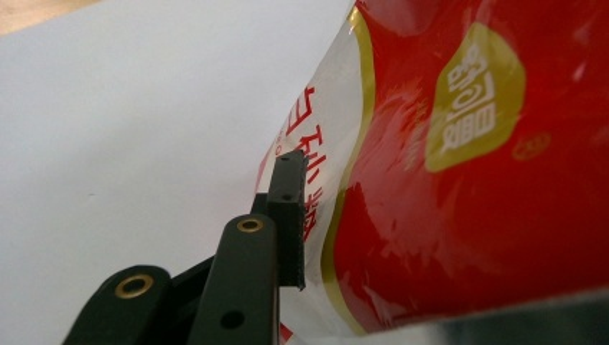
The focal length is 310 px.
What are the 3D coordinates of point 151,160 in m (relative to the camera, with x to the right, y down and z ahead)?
(-0.108, -0.009, 0.219)

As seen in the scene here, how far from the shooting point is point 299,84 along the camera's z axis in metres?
0.291

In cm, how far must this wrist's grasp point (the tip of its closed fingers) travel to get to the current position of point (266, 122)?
15.9

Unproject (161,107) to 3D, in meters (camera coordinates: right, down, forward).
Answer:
(-0.112, -0.051, 0.244)

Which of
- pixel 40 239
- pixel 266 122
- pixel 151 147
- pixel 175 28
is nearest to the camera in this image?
pixel 40 239

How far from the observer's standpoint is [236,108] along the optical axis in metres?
0.260

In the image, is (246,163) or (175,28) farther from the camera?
(175,28)

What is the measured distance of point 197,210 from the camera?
0.208 metres

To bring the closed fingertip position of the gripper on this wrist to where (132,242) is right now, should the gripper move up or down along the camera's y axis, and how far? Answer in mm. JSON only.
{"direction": "down", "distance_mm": 40}

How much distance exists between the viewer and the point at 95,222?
190 millimetres

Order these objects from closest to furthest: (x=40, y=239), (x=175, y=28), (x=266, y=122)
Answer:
(x=40, y=239) < (x=266, y=122) < (x=175, y=28)

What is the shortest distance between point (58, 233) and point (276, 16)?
0.919 ft

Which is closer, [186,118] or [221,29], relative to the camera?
[186,118]

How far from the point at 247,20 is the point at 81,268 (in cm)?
26.5

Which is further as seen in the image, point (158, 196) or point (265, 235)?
point (158, 196)

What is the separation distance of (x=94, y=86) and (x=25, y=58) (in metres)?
0.057

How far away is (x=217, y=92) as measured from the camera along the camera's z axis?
26.4 centimetres

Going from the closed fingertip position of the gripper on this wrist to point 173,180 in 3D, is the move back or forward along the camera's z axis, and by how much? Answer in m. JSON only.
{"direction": "forward", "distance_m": 0.103}

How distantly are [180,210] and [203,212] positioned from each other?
15 mm

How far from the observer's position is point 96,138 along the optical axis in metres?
0.218

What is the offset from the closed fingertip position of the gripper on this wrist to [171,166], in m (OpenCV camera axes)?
(-0.104, -0.007, 0.109)

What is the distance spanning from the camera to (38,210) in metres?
0.186

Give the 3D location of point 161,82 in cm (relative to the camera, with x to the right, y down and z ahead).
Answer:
(-11.8, -7.4, 25.6)

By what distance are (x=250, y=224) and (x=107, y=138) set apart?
0.192 metres

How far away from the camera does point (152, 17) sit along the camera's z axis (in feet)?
0.961

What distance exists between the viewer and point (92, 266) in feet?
0.582

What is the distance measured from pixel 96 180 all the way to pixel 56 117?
62 millimetres
